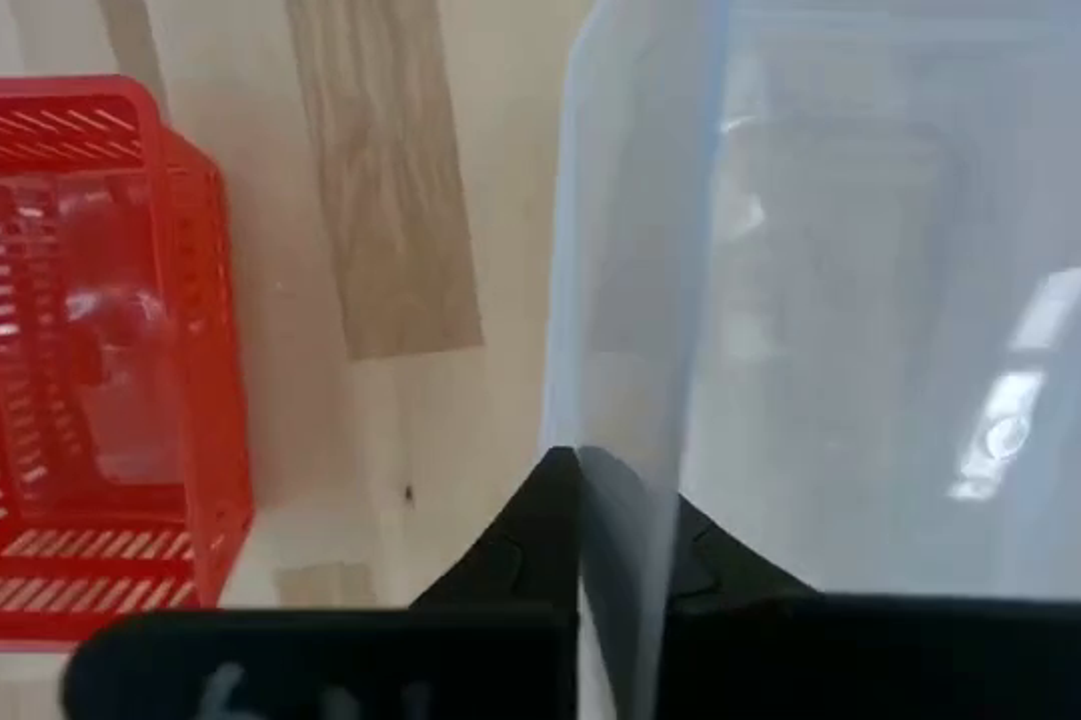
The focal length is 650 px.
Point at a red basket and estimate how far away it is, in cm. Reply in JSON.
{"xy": [57, 483], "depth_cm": 23.0}
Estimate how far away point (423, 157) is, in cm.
20.2
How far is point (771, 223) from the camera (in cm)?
20.1
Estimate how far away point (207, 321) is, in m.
0.187
